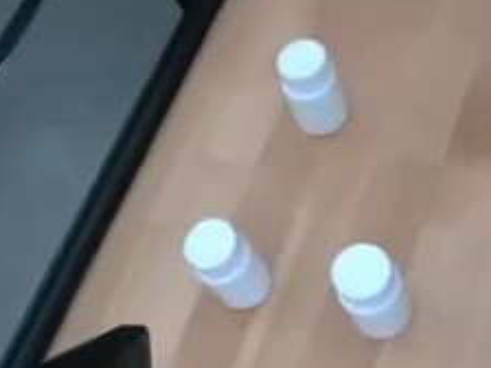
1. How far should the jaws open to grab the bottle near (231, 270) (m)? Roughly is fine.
0.04 metres
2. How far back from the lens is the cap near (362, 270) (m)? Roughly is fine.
0.42 metres
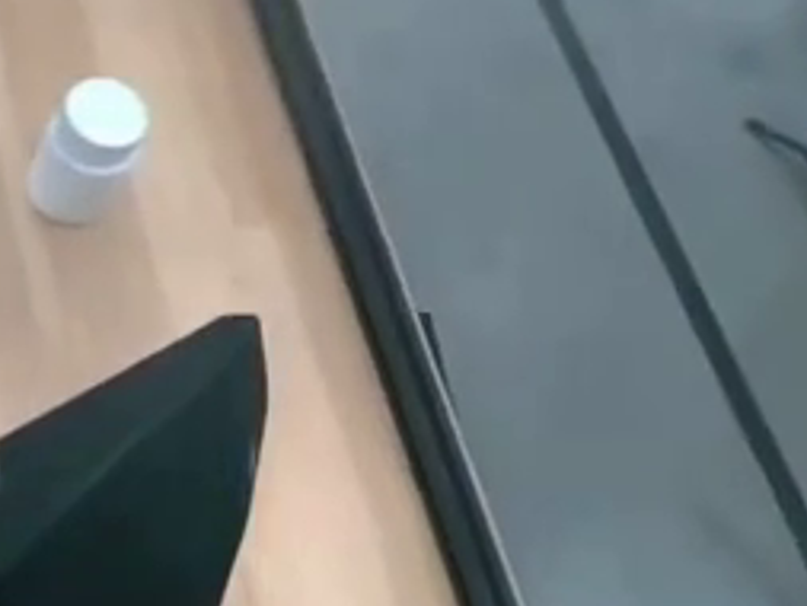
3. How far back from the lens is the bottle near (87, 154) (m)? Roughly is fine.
0.45 metres
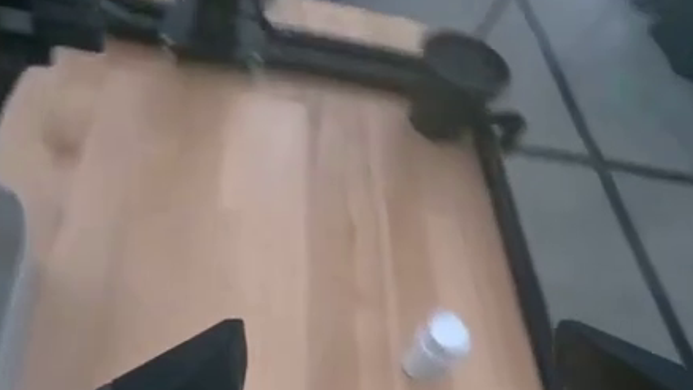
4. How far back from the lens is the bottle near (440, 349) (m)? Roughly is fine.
0.44 metres
